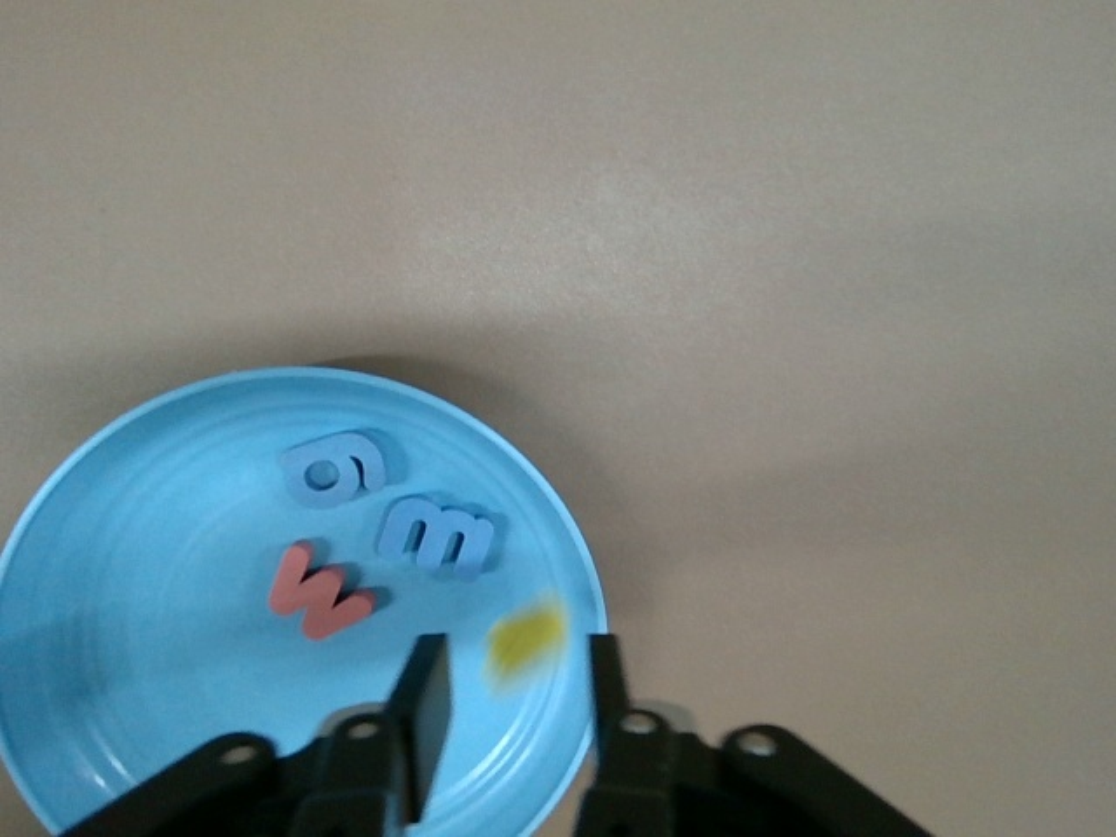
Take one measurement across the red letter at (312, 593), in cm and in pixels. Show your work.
True span ≈ 3.2 cm
Edge pixels: (279, 567), (352, 624)
Apparent span = √((352 − 279)² + (624 − 567)²) = 93 px
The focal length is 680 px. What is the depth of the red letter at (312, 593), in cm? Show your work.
Distance = focal length × true span / apparent span = 680 × 3.2 / 93 = 23.4 cm
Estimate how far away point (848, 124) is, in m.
0.24
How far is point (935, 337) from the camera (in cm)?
25.4
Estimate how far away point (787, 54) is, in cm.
23.3
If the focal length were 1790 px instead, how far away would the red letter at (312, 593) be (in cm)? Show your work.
Distance = focal length × true span / apparent span = 1790 × 3.2 / 93 = 61.6 cm
